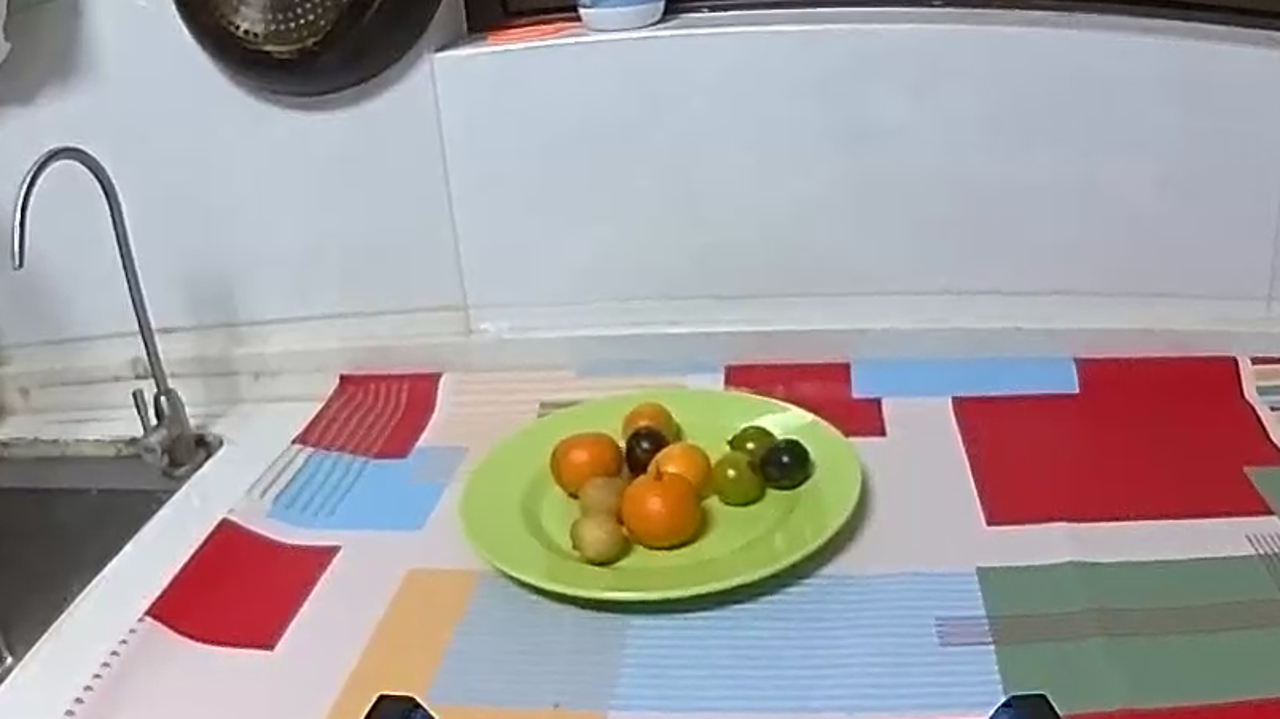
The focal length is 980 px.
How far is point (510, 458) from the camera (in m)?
0.574
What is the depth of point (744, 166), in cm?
62.8
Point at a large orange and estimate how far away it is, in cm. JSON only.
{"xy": [664, 516], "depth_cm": 49.1}
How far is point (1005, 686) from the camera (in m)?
0.399
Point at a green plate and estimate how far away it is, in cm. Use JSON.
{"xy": [515, 508], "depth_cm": 53.4}
